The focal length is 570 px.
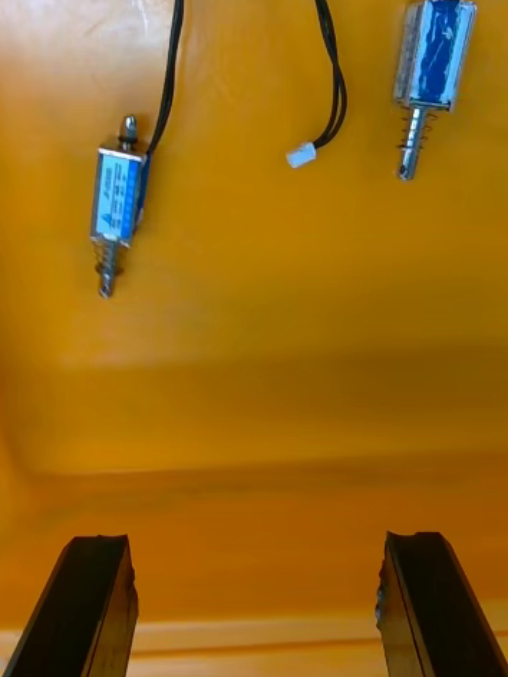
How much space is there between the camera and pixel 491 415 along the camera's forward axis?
0.766 feet

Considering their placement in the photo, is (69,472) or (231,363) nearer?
(231,363)

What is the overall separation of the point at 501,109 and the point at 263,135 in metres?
0.077

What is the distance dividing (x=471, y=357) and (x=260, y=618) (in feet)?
0.396

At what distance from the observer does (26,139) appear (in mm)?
177

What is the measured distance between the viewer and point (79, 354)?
0.217 metres

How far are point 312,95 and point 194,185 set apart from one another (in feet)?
0.157

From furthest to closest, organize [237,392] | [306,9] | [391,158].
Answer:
1. [237,392]
2. [391,158]
3. [306,9]

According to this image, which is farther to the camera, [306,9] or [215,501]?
[215,501]

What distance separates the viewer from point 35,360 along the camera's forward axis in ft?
0.715

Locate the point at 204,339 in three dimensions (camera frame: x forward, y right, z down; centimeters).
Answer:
(21.4, -1.9, 0.0)

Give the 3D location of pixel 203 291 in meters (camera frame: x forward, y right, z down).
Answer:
(0.204, -0.018, -0.017)

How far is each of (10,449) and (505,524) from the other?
19.6 centimetres

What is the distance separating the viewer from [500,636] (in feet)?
0.656

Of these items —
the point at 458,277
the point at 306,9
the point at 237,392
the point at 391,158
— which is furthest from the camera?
the point at 237,392

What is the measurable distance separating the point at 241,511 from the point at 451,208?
0.140 meters

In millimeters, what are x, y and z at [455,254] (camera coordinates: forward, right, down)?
(198, 72, -30)

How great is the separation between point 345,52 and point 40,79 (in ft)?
0.310

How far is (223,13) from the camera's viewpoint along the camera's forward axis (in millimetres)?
159

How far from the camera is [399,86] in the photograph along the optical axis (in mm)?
164

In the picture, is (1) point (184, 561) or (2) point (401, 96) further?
(1) point (184, 561)

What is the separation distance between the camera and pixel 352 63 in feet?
0.546

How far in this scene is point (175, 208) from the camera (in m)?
0.189
